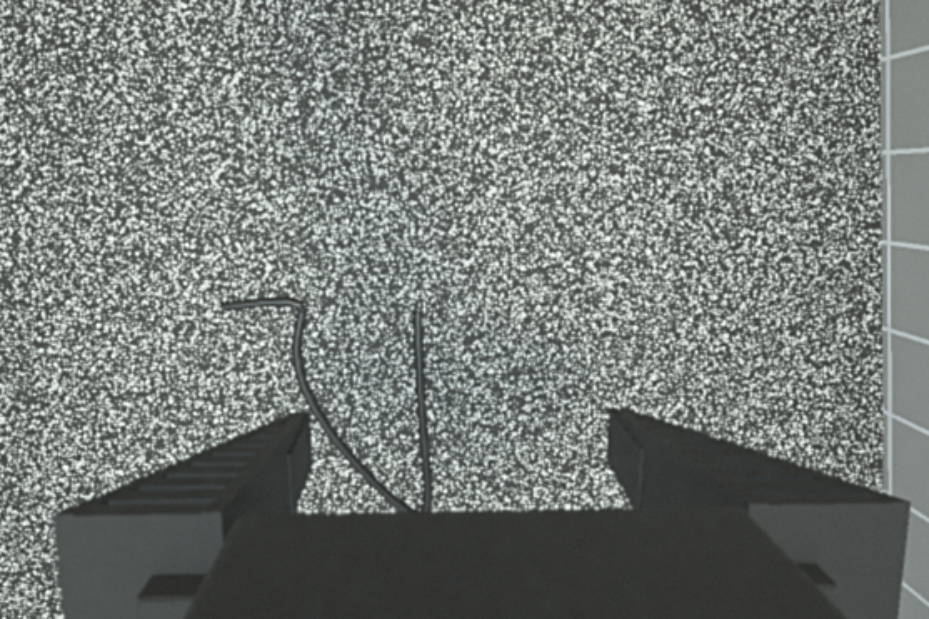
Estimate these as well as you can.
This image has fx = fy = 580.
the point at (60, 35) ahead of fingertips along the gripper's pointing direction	22 cm
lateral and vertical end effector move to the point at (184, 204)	Left 16 cm, up 5 cm
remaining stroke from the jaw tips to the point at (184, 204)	22 cm
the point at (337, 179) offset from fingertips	Left 6 cm, up 7 cm, forward 22 cm
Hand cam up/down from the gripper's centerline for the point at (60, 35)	Up
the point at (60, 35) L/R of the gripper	Left
